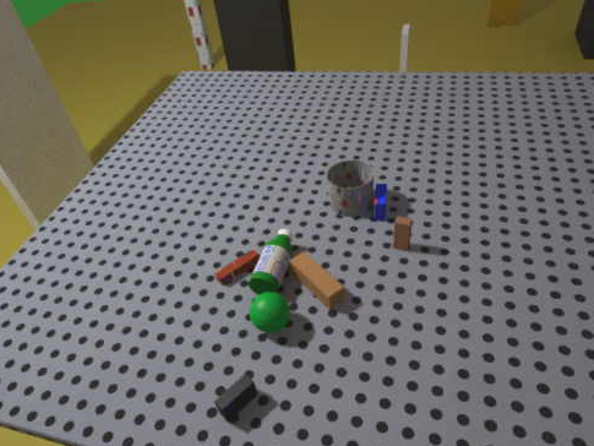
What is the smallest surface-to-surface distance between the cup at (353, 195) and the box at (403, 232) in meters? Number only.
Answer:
0.098
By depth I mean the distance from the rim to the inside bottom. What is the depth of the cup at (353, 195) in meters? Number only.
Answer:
0.074
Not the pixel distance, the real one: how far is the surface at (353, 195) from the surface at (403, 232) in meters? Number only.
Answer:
0.129
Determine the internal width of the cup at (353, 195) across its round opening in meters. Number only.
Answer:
0.091
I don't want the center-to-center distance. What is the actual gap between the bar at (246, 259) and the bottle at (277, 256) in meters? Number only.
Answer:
0.012
